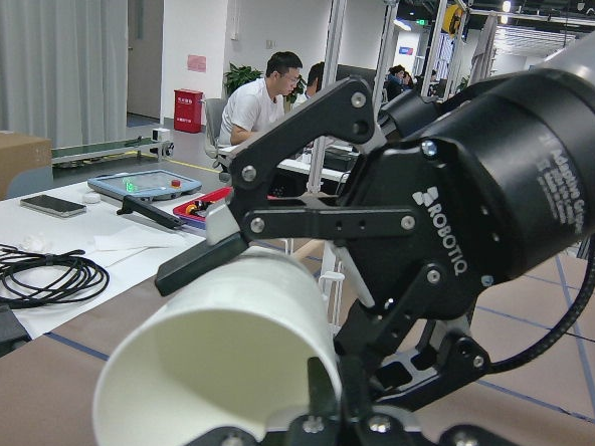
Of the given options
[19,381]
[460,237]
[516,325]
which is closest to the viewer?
[460,237]

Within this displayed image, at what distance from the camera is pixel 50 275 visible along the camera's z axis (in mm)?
930

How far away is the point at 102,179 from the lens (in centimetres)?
145.5

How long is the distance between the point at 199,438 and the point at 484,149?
134mm

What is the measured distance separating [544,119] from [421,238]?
0.206 feet

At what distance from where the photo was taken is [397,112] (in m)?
0.262

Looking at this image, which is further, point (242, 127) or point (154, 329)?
point (242, 127)

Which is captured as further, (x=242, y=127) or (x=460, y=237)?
(x=242, y=127)

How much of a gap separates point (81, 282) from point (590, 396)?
2.909 feet

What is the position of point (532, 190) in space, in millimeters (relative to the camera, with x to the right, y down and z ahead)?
(84, -12, 166)

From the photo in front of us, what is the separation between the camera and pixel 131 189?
1394 mm

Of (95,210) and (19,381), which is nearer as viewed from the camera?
(19,381)

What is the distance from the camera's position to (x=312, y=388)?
13.5cm

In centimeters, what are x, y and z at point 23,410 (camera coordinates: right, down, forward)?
(-30.0, 20.5, 51.5)

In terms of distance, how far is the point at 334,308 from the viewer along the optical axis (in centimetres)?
69.4

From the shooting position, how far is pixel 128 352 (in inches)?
6.41

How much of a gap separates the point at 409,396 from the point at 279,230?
0.094m

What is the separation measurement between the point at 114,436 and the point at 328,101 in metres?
0.136

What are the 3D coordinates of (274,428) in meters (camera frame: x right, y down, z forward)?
(-0.006, 0.052, 0.119)

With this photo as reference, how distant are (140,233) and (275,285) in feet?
3.596

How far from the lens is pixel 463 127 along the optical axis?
17.9 centimetres

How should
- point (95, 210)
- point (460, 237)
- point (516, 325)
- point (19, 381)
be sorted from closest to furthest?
point (460, 237), point (19, 381), point (516, 325), point (95, 210)

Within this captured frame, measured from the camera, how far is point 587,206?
17.2cm
